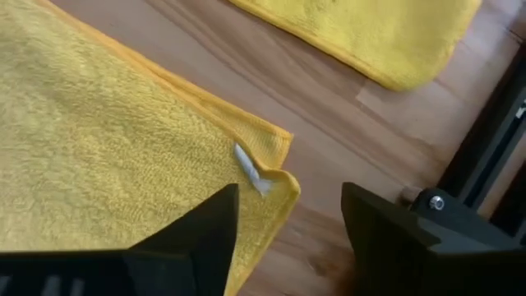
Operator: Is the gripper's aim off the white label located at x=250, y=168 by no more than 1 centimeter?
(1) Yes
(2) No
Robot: 2
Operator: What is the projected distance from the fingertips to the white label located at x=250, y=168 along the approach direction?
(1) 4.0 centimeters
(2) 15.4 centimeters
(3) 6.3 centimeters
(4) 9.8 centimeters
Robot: 3
